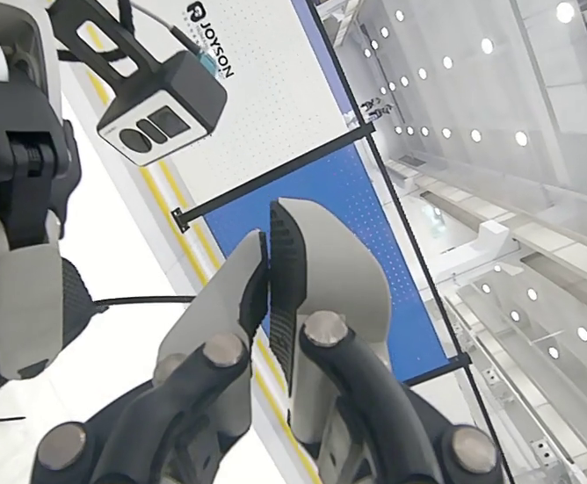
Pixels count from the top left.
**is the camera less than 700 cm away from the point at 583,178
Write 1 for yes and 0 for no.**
1

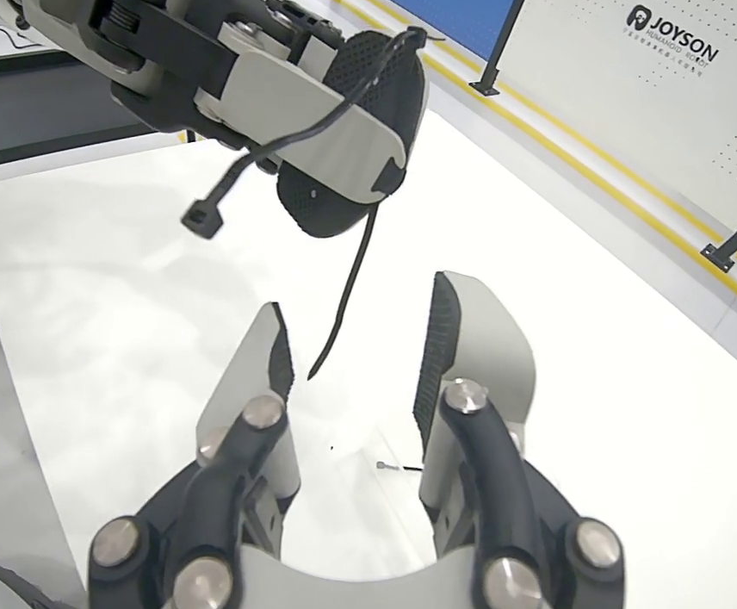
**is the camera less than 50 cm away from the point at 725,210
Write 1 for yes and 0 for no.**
0

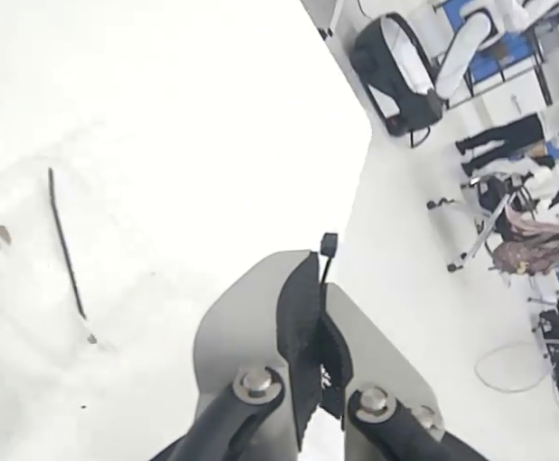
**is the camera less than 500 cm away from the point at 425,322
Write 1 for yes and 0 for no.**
1

